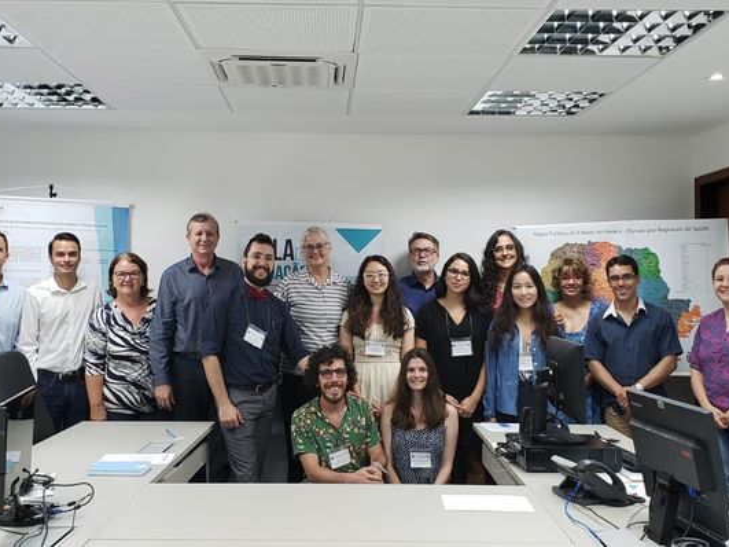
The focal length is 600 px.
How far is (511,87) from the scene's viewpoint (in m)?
3.59

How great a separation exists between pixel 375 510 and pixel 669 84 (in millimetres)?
3025

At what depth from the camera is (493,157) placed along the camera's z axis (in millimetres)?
4856

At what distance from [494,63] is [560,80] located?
1.71 feet

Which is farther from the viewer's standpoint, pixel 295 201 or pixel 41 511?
pixel 295 201

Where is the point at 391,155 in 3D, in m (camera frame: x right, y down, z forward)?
(0.21, -0.94, 4.79)

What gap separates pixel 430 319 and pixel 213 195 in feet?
6.73

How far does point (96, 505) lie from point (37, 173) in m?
3.44

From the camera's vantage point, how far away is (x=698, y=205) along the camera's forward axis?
15.7 ft

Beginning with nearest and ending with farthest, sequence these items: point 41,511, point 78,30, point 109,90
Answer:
point 41,511 < point 78,30 < point 109,90

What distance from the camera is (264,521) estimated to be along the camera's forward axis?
1.87m

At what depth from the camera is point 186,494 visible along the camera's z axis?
208cm

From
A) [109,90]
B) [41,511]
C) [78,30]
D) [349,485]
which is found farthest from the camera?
[109,90]

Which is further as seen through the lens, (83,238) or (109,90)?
(83,238)

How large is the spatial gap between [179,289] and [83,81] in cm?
133

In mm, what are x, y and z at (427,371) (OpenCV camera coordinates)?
(315, 496, 3034)

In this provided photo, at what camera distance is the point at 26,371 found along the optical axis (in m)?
2.38

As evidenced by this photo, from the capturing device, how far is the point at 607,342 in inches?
151

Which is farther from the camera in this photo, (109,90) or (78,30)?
(109,90)

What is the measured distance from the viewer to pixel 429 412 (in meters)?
3.00

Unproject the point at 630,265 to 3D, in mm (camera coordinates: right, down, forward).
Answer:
(1641, -47, 3791)

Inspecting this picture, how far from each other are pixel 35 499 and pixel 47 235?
2739 mm

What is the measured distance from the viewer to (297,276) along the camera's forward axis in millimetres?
4046
